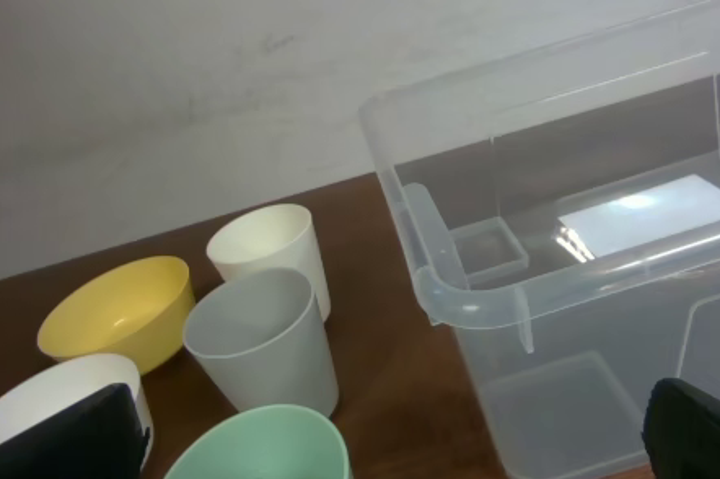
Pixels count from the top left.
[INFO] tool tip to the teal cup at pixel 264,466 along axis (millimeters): 91
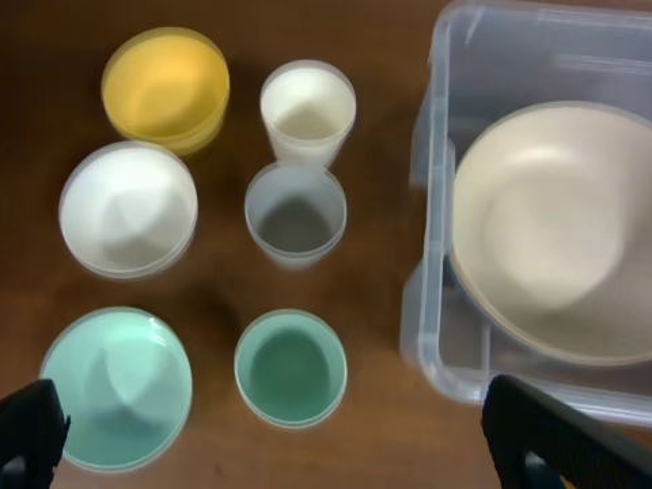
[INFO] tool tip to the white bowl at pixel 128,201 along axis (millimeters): 329
